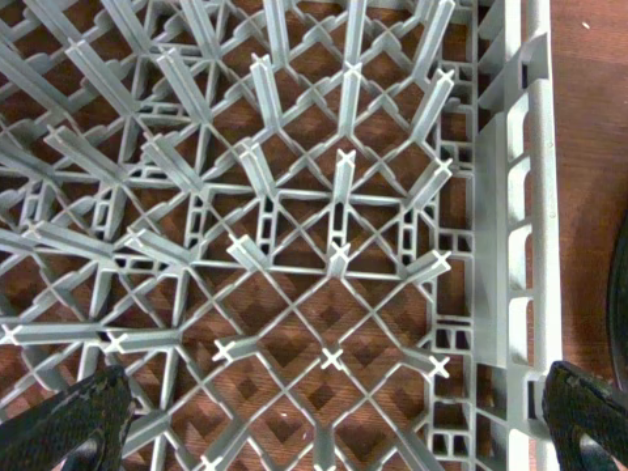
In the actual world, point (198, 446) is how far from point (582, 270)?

About 301 millimetres

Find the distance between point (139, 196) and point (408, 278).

About 198 millimetres

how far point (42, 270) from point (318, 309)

About 188 millimetres

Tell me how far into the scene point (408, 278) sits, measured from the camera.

About 276 millimetres

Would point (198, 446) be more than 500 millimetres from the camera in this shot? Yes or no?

No

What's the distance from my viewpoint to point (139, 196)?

About 312 millimetres

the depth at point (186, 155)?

About 321 millimetres

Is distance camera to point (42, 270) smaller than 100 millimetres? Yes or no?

No

